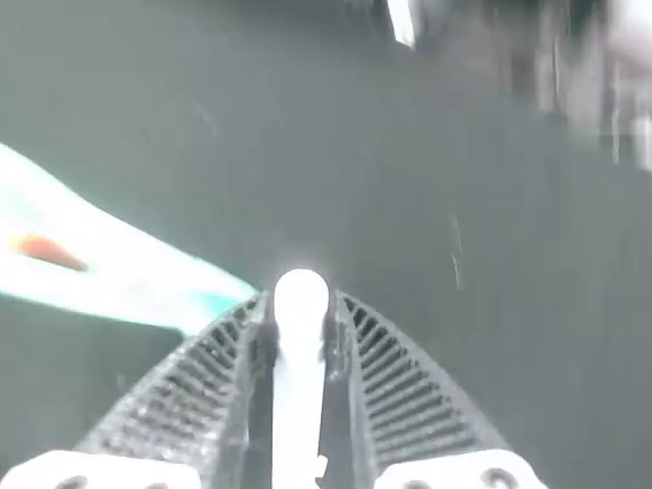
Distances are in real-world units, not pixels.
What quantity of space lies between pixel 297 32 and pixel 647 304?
36.3cm

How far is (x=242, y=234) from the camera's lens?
1.238 ft

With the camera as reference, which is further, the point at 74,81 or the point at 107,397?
the point at 74,81

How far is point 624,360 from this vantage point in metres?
0.37

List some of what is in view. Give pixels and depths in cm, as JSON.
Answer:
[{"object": "white stick", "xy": [298, 388], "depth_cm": 13.1}]

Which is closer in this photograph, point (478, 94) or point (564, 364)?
point (564, 364)

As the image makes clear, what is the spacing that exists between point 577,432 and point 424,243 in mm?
159

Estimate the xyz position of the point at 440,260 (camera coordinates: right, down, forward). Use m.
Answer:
(0.085, 0.012, 0.385)

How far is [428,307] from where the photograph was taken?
368mm

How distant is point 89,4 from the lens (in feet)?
1.50

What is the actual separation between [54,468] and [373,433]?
0.157ft

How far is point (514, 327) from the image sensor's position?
36.9 centimetres

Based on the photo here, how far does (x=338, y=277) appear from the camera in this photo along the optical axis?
371 millimetres

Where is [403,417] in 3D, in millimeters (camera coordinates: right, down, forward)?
(13, 30, 92)

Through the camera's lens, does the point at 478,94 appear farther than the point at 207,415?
Yes

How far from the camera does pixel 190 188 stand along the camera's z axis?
38.8 cm

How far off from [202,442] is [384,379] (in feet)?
0.12

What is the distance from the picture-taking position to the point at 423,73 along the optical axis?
0.46 meters
